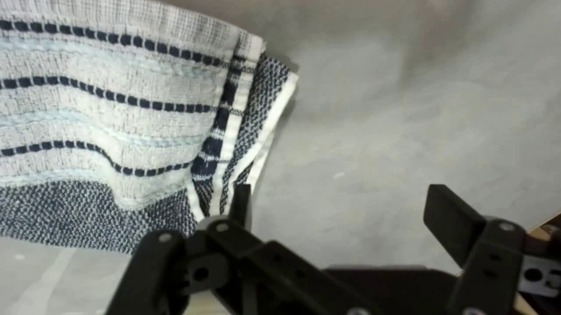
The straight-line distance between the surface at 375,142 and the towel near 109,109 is eighteen centimetres.
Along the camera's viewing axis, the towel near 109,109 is seventeen centimetres out.
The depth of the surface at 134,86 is sixteen centimetres.
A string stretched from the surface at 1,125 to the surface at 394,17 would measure twenty-three centimetres.
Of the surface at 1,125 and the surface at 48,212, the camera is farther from the surface at 48,212.
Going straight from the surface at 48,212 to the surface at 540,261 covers twenty-six centimetres.
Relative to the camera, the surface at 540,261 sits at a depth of eleven centimetres.
